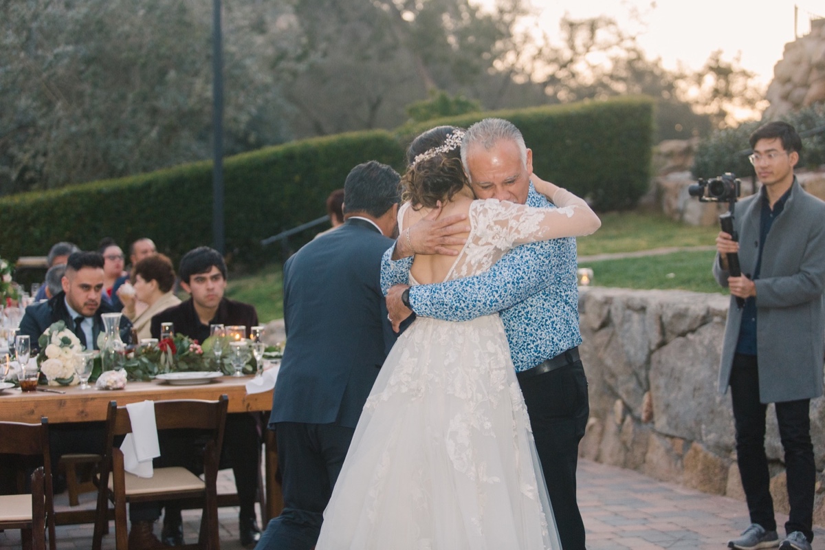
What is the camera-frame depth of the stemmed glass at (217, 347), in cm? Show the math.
Opposite edges: (218, 324), (216, 370)
True size across the view ≈ 26.8 cm
Apparent size = √((218 − 216)² + (370 − 324)²) = 46 px
Focal length ≈ 980 px
Distance from the camera = focal length × true size ÷ apparent size = 980 × 26.8 ÷ 46 = 571.0 cm
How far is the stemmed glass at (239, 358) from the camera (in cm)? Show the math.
Opposite edges: (238, 340), (241, 376)
True size across the view ≈ 20.3 cm
Apparent size = √((241 − 238)² + (376 − 340)²) = 36 px
Distance from the camera = focal length × true size ÷ apparent size = 980 × 20.3 ÷ 36 = 552.6 cm
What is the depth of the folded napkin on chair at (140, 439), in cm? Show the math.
Opposite edges: (134, 403), (143, 478)
True size across the view ≈ 36.5 cm
Apparent size = √((143 − 134)² + (478 − 403)²) = 76 px
Distance from the camera = focal length × true size ÷ apparent size = 980 × 36.5 ÷ 76 = 470.7 cm
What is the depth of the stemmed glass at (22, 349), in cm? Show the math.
Opposite edges: (22, 334), (22, 367)
True size across the view ≈ 17.1 cm
Apparent size = 367 − 334 = 33 px
Distance from the camera = focal length × true size ÷ apparent size = 980 × 17.1 ÷ 33 = 507.8 cm
